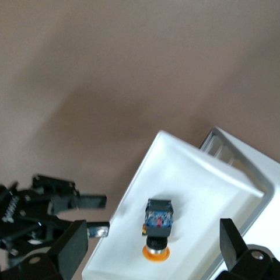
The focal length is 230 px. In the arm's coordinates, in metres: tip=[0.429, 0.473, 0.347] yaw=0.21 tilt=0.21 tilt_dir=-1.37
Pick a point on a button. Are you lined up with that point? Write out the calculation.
Button: pixel (157, 228)
Where the gripper would land: (158, 155)
Offset right in the image: about -0.004 m
Offset up in the image: about -0.093 m
Image right, in the arm's axes = (cos(yaw), sin(yaw)) = (cos(0.21), sin(0.21)) = (0.978, 0.208)
Image up, in the arm's axes = (-sin(yaw), cos(yaw)) = (-0.208, 0.978)
Move = offset right * image right + offset up * image up = -0.004 * (0.978, 0.208) + (-0.093) * (-0.208, 0.978) = (0.015, -0.092) m
Target = tip + move = (0.429, 0.473) + (0.015, -0.092) = (0.444, 0.381) m
Length of the move = sqrt(0.015^2 + (-0.092)^2) = 0.093 m
Lined up (within 0.02 m)? 0.093 >= 0.02, so no
